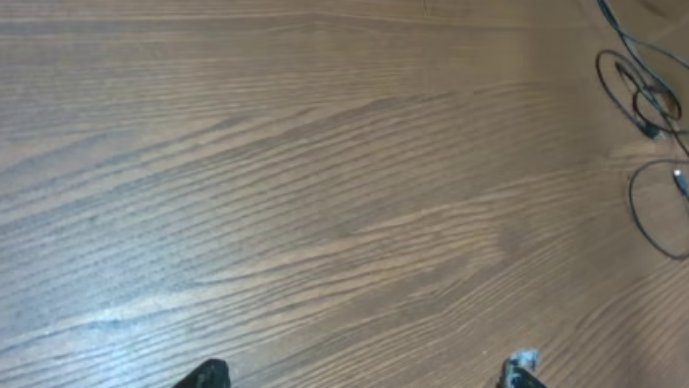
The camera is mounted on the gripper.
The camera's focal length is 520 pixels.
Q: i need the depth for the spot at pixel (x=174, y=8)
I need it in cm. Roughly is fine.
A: 45cm.
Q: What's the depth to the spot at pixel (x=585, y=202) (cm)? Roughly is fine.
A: 63cm.
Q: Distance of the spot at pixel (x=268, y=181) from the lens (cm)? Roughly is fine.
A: 43cm.
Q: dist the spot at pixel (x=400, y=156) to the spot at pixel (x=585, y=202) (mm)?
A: 280mm.
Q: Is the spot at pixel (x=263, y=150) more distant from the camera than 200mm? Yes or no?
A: Yes.
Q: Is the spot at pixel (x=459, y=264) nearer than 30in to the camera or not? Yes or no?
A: Yes.
